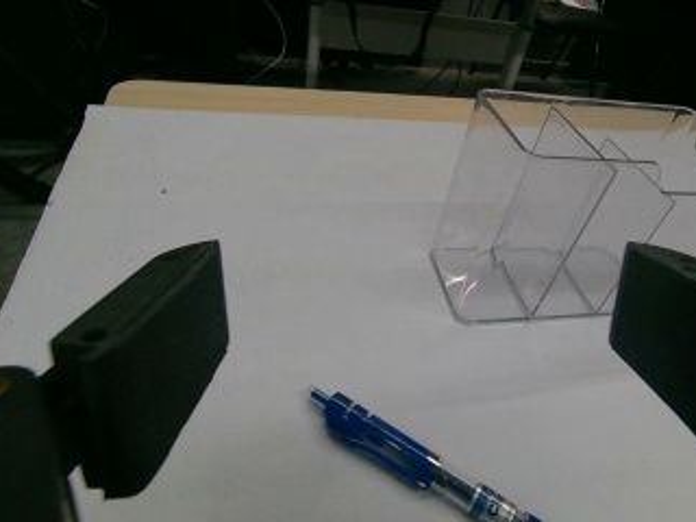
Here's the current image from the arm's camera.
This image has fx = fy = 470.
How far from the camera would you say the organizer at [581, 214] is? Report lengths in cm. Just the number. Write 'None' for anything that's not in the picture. 20.5
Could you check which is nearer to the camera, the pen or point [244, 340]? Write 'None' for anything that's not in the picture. pen
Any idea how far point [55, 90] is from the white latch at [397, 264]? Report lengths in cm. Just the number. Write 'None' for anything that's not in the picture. None
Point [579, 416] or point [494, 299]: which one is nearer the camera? point [579, 416]
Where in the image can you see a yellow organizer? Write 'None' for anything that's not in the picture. None
